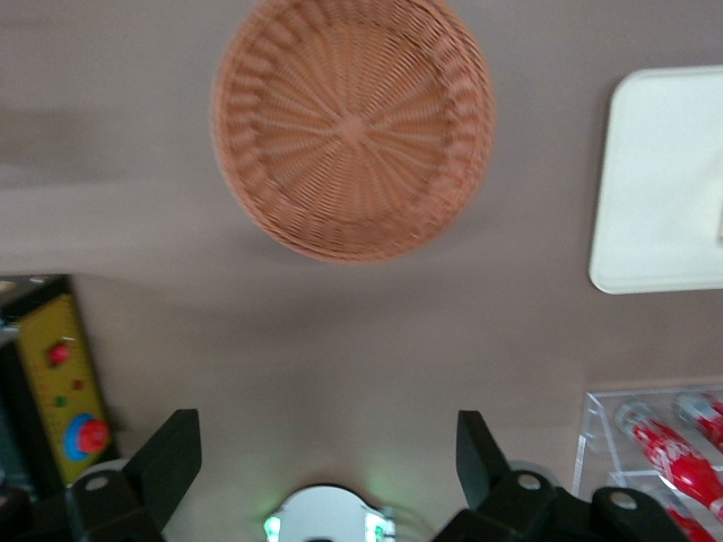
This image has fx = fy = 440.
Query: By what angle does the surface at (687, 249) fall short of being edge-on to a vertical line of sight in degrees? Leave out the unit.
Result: 90
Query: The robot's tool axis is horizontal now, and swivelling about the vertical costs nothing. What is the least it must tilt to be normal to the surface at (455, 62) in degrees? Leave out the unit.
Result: 30
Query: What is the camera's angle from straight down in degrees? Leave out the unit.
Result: 18
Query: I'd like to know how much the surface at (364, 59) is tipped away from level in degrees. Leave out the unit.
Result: 2
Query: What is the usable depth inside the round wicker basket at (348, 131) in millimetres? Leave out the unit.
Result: 48
